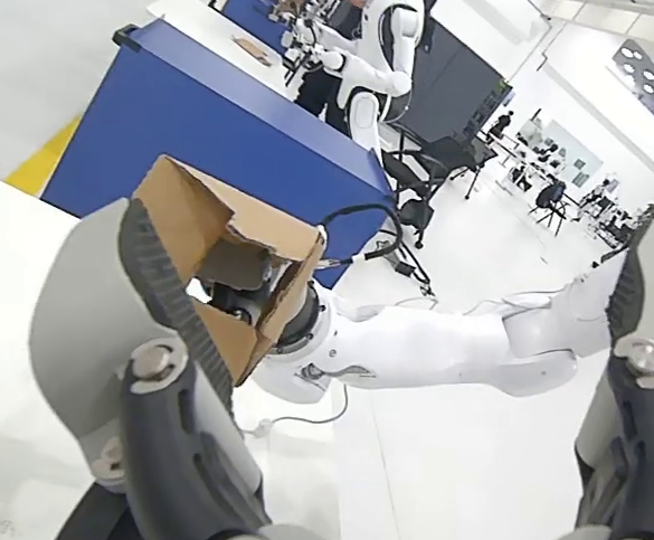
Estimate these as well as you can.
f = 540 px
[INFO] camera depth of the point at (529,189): 597.8 centimetres
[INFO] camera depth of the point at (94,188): 115.5 centimetres
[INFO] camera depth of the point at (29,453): 47.4 centimetres
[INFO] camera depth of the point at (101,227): 9.8 centimetres
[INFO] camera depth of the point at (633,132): 581.7 centimetres
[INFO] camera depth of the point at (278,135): 111.1 centimetres
